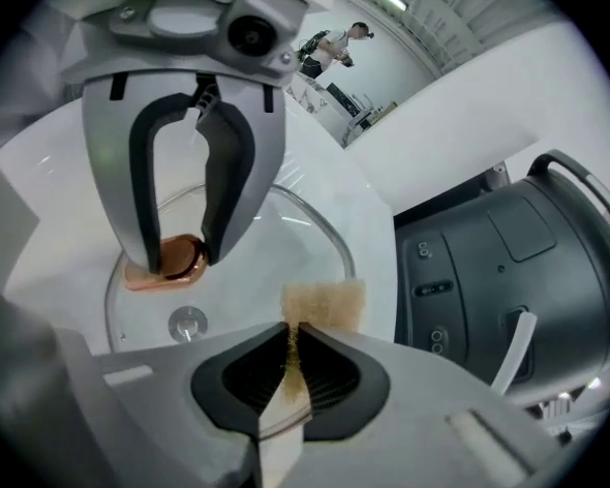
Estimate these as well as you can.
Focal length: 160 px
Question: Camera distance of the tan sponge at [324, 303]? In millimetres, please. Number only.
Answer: 123

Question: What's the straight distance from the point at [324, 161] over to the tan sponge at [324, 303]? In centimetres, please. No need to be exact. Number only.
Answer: 29

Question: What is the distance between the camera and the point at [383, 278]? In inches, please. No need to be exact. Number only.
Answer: 9

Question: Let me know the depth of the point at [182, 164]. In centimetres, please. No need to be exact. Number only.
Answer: 20

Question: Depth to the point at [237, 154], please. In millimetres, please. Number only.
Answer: 79

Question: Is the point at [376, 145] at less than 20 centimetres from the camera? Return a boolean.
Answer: False

